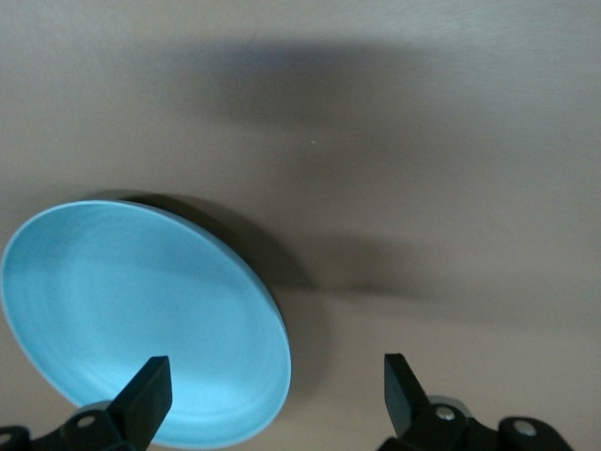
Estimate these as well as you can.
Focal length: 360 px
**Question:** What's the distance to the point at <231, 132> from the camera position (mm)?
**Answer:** 192mm.

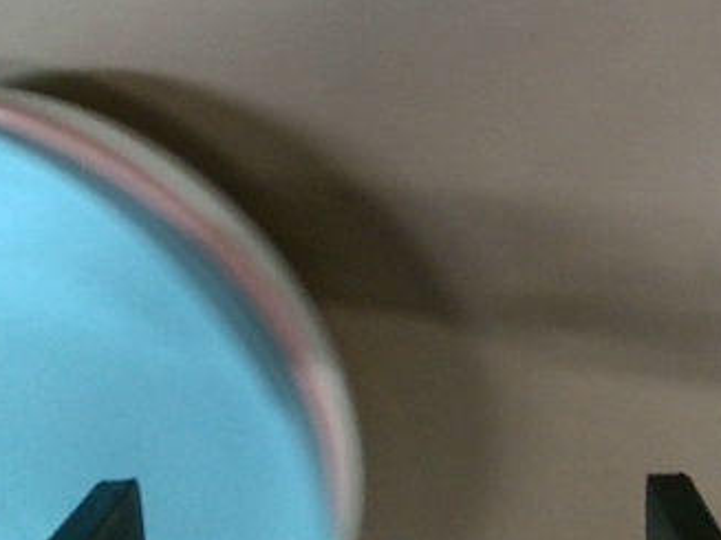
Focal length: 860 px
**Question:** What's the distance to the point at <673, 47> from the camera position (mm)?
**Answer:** 178mm.

